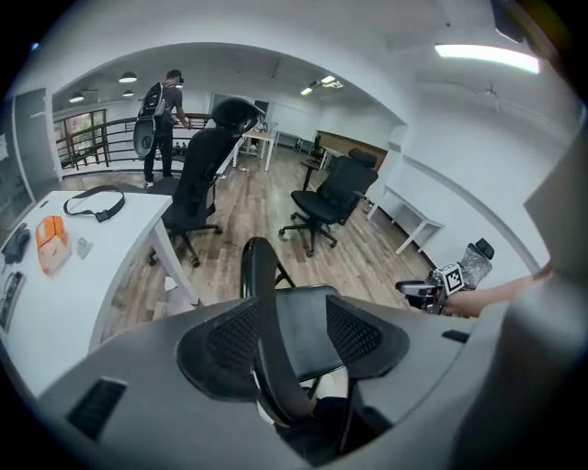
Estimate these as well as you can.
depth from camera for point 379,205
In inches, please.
Roughly 127.2 in.
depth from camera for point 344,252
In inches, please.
Roughly 62.1 in.
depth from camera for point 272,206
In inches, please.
Roughly 74.9 in.
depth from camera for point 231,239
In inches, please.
Roughly 49.3 in.
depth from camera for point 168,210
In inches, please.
Roughly 24.7 in.
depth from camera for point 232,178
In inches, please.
Roughly 87.5 in.
